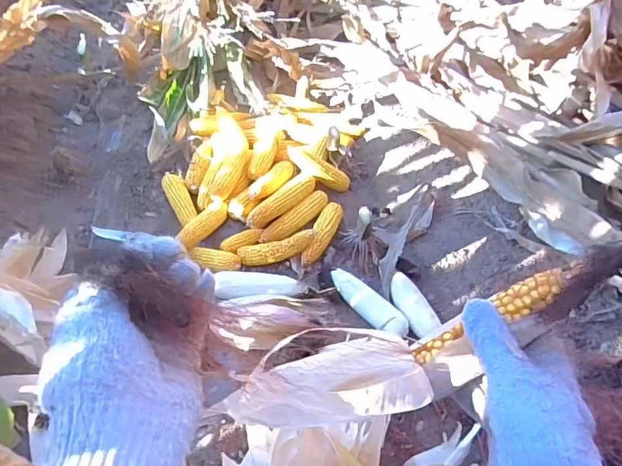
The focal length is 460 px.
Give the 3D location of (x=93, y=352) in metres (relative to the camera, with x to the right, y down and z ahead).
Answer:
(-0.116, 0.064, 0.246)

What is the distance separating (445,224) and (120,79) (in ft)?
3.67

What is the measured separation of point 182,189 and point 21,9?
64.2 cm

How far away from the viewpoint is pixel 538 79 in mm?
1282

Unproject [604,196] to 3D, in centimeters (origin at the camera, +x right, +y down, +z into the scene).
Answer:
(66.4, -8.2, 101.3)

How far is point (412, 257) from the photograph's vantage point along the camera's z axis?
3.468ft

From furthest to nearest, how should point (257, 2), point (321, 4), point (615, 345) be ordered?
point (321, 4) → point (257, 2) → point (615, 345)

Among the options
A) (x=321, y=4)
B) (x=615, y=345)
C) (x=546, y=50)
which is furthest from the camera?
(x=321, y=4)

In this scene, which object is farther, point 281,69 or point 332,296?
point 281,69

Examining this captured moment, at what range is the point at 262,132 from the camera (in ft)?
4.29

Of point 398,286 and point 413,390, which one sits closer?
point 413,390

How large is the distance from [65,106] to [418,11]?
3.854 ft

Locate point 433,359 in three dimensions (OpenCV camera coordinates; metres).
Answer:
(0.100, 0.103, 0.369)

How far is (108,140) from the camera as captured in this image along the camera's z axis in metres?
1.30

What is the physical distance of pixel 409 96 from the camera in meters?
1.28

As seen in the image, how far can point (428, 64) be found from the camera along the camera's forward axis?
48.66 inches

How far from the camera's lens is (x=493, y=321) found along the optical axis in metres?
0.33

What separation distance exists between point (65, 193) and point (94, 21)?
48.3 cm

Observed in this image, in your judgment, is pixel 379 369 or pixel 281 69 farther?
pixel 281 69

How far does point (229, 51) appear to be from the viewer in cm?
148.9

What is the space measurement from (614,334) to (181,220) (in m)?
0.94

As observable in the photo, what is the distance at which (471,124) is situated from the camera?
3.800ft

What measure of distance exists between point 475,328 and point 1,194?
1.22m
